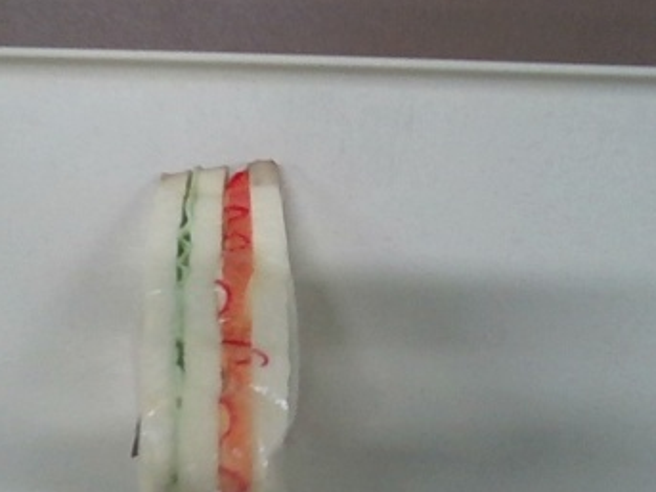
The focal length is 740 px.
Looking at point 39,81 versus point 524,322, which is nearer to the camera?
point 39,81

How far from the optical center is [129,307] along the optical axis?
0.30 metres

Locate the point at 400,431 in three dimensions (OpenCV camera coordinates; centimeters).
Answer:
(3.0, 7.8, 31.4)

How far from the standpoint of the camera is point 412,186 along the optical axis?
30.1cm

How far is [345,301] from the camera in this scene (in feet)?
1.00

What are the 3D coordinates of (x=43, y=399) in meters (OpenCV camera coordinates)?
(-0.121, 0.065, 0.300)

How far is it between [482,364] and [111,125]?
0.18 metres

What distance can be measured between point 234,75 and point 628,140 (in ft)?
0.50

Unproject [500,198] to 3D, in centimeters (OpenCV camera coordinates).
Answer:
(6.6, -1.8, 30.4)

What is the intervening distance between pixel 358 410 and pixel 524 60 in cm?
15.2

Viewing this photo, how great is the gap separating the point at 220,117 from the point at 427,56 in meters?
0.08

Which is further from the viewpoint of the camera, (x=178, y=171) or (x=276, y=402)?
(x=178, y=171)

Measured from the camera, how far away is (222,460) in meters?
0.22

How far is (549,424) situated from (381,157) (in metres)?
0.13

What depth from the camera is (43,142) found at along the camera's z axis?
287 mm

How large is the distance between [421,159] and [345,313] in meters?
0.07

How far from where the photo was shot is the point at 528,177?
304mm

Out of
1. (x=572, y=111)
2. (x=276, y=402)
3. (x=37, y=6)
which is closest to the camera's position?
(x=276, y=402)

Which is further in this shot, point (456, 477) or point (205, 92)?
point (456, 477)

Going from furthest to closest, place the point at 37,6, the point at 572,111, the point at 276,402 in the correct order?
the point at 572,111 → the point at 37,6 → the point at 276,402

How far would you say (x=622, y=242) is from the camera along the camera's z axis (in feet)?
1.02

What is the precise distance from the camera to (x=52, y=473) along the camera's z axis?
305 mm

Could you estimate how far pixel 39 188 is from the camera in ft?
0.95
